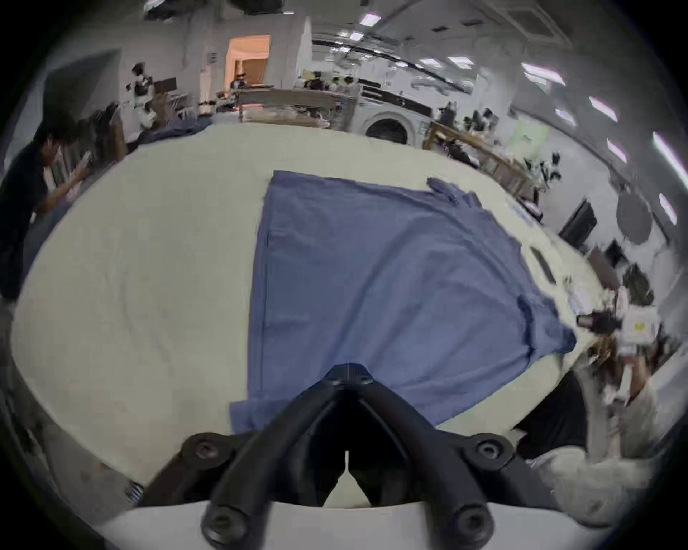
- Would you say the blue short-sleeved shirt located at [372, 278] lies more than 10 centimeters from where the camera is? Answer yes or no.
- Yes
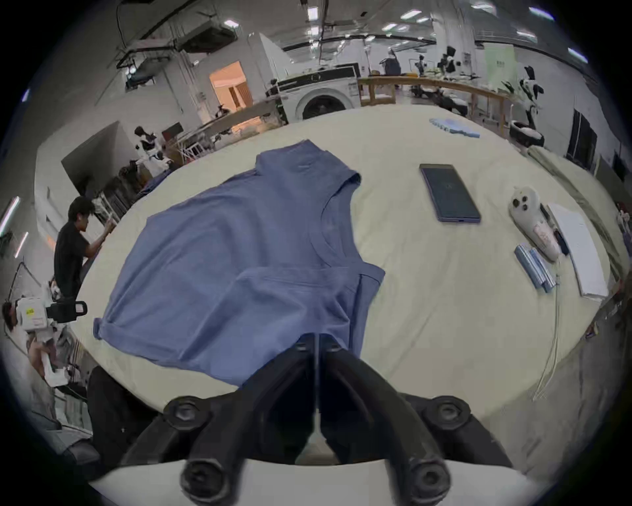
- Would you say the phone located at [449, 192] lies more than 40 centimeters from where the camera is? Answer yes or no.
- No
